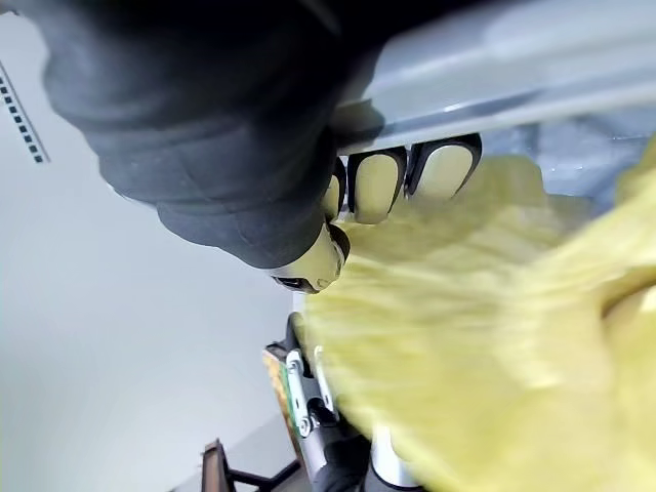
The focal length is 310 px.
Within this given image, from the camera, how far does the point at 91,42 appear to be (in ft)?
0.135

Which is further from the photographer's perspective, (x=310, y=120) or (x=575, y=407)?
(x=575, y=407)

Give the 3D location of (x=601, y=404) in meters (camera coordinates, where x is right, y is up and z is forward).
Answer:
(0.124, -0.065, 0.133)

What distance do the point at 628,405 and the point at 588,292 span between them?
53 millimetres

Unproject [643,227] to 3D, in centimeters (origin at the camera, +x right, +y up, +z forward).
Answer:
(14.8, 1.3, 13.9)

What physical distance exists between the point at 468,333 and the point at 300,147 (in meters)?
0.147

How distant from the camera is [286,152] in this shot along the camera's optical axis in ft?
0.201

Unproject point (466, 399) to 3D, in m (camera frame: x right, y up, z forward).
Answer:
(0.068, -0.066, 0.142)

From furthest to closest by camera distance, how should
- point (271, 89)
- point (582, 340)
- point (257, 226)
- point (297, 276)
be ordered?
point (582, 340), point (297, 276), point (257, 226), point (271, 89)

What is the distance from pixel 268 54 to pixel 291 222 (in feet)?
0.117

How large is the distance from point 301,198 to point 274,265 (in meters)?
0.025

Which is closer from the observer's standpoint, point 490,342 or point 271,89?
point 271,89

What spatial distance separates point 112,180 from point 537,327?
0.600ft

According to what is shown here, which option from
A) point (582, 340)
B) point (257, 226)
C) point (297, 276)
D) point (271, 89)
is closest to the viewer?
point (271, 89)

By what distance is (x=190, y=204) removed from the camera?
66 mm

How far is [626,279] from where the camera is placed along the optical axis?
14.2 centimetres

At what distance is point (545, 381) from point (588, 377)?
1.8cm

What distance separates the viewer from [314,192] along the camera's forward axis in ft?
0.245

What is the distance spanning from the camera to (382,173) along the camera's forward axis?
0.305ft

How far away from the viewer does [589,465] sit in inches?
5.08

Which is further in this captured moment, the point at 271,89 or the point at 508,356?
the point at 508,356

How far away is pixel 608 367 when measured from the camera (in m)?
0.136

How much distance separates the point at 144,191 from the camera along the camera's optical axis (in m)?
0.063
